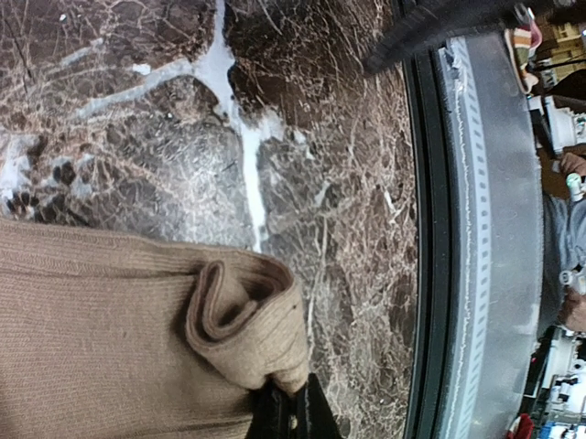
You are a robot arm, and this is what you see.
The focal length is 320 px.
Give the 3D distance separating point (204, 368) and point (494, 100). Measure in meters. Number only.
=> 0.363
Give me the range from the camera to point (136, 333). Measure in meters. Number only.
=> 0.071
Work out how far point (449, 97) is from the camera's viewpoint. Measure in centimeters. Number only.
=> 19.0
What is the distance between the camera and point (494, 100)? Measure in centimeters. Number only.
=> 27.5
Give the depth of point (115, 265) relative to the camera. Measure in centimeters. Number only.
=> 6.9
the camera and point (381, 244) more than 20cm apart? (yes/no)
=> No.
